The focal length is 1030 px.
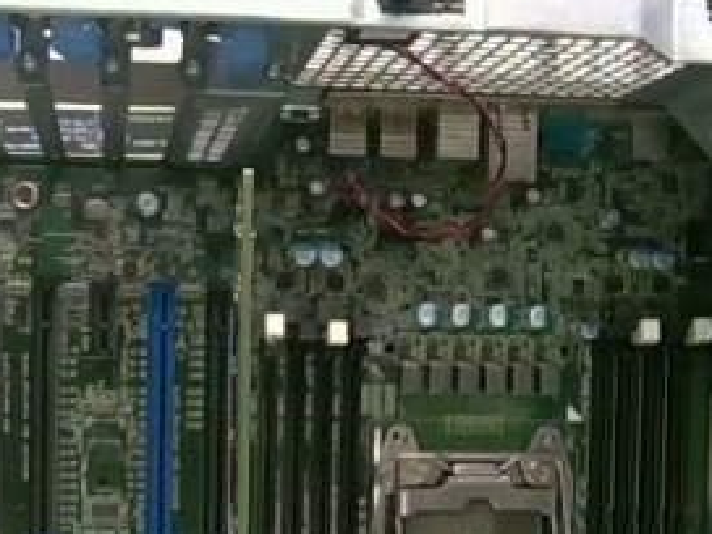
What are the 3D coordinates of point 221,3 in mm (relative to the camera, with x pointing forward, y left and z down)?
(224, 29, -55)

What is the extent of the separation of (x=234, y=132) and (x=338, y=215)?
77mm

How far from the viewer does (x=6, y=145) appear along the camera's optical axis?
1.087 feet

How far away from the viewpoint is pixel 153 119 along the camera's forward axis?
0.981 ft

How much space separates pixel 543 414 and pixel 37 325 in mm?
187

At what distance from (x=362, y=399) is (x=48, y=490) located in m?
0.12

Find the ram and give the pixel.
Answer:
(247, 430)

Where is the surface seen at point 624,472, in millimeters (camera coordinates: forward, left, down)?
(396, -99, 77)

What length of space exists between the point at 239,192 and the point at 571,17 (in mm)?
160

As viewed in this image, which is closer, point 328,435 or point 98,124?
point 98,124

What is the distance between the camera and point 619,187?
407 mm

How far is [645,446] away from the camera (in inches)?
15.69

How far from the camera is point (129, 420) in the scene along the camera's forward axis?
1.172 feet

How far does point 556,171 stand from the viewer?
1.314 feet

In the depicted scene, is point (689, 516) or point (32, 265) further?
point (689, 516)

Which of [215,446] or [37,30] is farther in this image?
[215,446]

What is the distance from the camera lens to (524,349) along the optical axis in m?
0.39

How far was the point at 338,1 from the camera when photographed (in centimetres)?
23.0
